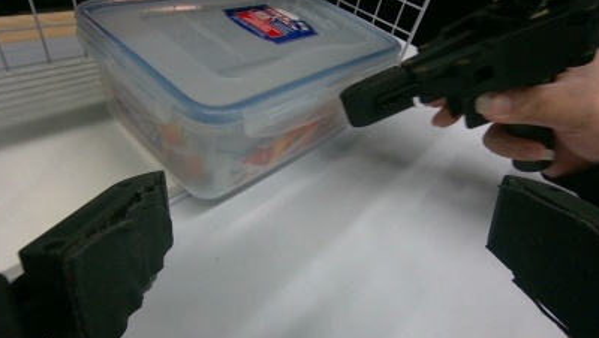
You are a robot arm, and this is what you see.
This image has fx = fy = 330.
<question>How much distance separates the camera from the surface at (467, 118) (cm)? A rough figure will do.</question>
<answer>20 centimetres.</answer>
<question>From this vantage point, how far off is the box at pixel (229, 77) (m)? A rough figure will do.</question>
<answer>0.16 metres.</answer>
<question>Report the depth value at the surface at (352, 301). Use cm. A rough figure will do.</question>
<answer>18 centimetres.</answer>
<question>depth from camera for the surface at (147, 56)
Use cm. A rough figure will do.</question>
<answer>16 centimetres.</answer>
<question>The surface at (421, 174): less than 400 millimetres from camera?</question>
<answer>Yep.</answer>
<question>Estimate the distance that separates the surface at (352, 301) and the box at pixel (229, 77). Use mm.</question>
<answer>136 millimetres.</answer>
